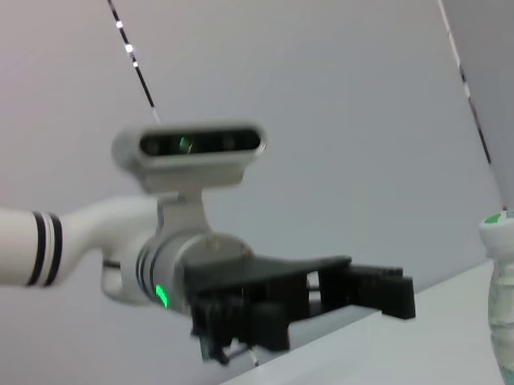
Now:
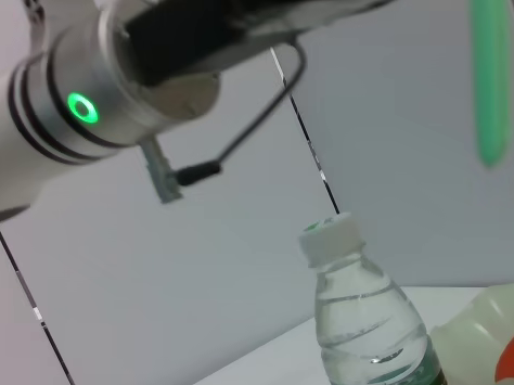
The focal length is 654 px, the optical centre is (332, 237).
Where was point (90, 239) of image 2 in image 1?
[258, 187]
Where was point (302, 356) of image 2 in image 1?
[448, 315]
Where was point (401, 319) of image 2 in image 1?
out of view
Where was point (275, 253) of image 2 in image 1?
[426, 210]
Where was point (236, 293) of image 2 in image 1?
[386, 246]
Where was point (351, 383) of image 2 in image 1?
out of view
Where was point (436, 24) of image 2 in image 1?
out of view
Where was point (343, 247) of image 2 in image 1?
out of view
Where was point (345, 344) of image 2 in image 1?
out of view
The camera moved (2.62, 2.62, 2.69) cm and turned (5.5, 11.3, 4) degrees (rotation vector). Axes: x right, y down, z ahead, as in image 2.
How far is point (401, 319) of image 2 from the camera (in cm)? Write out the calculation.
Same point in image 1: out of view, so can't triangulate
Depth by eye ≈ 33.9 cm
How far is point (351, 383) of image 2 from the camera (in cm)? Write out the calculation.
Same point in image 1: out of view, so can't triangulate
Depth by eye ≈ 33.8 cm
